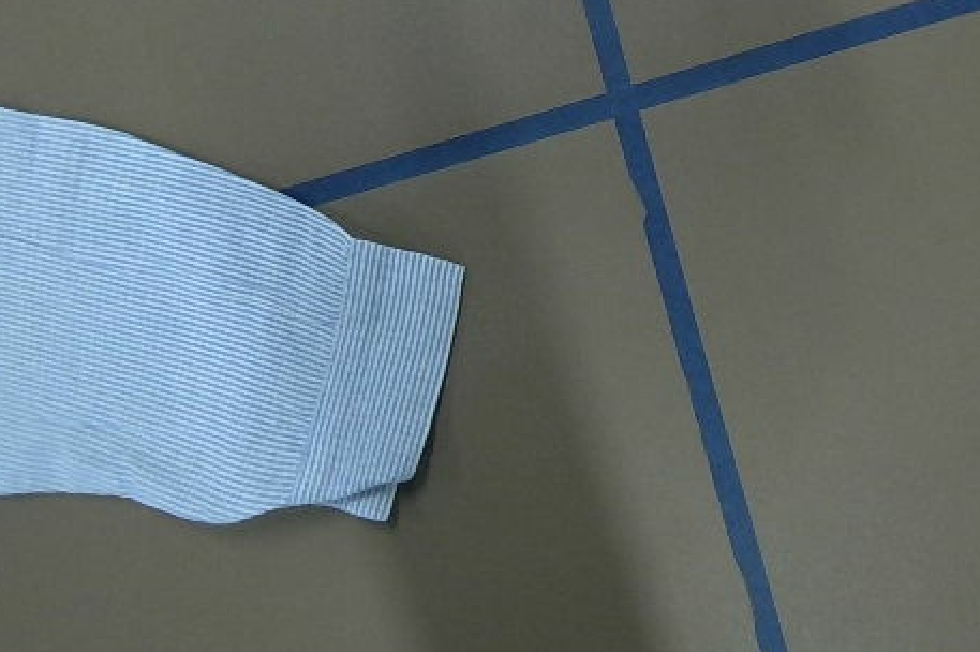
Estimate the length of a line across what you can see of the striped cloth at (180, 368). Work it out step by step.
Actual size ≈ 13.5 cm
Opposite edges: (166, 509), (201, 163)
Apparent size = sqrt((201 - 166)^2 + (509 - 163)^2) = 348 px
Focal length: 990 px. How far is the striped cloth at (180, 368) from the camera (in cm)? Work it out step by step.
Depth = focal length * actual size / apparent size = 990 * 13.5 / 348 = 38.4 cm
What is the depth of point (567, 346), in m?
0.38
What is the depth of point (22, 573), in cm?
39.8
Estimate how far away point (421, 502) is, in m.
0.39
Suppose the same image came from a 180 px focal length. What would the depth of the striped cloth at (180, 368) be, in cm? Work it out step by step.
Depth = focal length * actual size / apparent size = 180 * 13.5 / 348 = 7.0 cm
